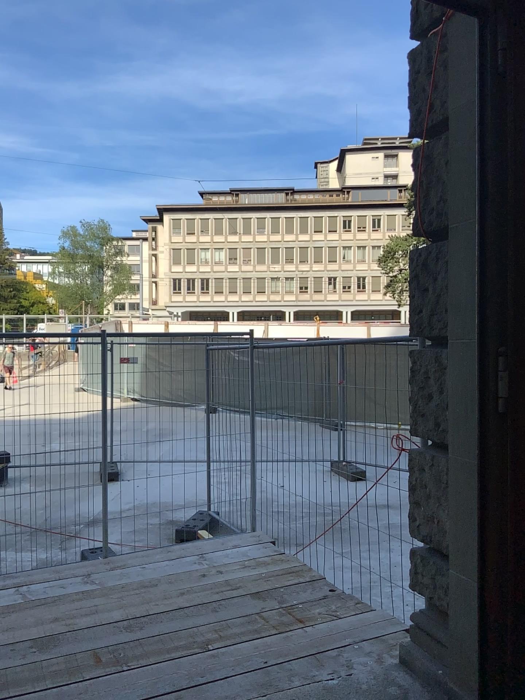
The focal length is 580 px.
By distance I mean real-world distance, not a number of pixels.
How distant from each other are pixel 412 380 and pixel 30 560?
3.26 meters

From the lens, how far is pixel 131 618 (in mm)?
3455

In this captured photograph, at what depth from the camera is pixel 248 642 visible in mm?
3184

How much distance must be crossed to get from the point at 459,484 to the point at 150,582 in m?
2.51

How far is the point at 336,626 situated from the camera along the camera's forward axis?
3.32 metres

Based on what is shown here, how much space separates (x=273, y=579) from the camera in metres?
4.01

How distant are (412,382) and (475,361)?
843 mm

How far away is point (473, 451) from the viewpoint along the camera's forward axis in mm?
2123

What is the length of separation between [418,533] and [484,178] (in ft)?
5.70

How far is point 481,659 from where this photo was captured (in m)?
2.15

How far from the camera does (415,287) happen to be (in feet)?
9.45

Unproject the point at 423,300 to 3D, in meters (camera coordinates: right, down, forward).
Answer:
(0.79, -0.20, 2.82)

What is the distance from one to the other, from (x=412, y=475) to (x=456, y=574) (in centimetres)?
62

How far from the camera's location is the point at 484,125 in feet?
6.98

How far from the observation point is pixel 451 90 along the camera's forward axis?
253 cm

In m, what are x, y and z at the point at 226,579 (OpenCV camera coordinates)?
(-0.24, 1.63, 4.00)

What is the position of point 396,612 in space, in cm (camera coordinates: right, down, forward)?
(101, 202, 434)
